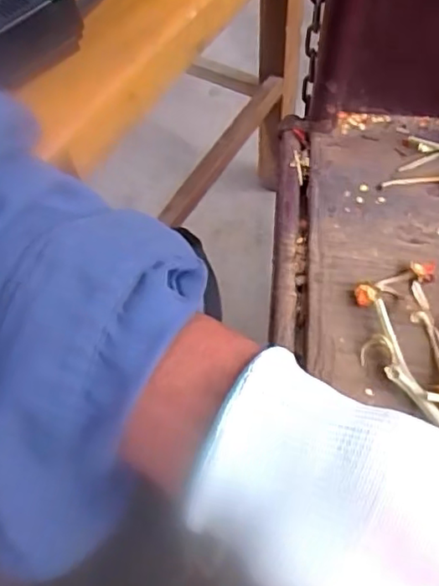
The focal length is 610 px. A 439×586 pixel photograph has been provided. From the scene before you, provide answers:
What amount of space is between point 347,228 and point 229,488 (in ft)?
0.626

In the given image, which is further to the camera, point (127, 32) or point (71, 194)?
point (127, 32)

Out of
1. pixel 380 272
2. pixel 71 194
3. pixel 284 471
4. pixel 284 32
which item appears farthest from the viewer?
pixel 284 32

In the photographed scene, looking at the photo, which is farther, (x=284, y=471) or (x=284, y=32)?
(x=284, y=32)

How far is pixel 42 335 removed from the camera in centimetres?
24.4

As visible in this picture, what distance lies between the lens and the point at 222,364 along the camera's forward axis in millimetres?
220

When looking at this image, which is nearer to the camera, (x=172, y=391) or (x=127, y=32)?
(x=172, y=391)

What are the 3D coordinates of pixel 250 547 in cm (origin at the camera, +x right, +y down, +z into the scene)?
(1.0, 7.8, 20.5)

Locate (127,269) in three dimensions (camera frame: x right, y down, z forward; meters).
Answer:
(-0.037, -0.010, 0.248)

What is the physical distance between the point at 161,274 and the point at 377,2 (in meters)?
0.203

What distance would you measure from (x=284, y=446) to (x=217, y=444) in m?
0.023

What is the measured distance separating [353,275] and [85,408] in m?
0.168

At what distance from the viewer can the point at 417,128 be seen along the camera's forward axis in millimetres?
385

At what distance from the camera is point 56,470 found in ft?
0.843

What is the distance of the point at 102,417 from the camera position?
9.49 inches

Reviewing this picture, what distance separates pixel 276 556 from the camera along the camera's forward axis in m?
0.201

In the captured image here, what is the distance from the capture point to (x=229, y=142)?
24.68 inches

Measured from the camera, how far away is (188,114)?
2.968 feet

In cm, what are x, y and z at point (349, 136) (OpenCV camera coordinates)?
(8.5, -10.1, 38.2)

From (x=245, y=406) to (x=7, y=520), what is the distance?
12.6 centimetres

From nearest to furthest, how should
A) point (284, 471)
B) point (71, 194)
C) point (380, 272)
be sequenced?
point (284, 471)
point (71, 194)
point (380, 272)

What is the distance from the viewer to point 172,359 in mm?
229

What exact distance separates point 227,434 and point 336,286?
0.502ft
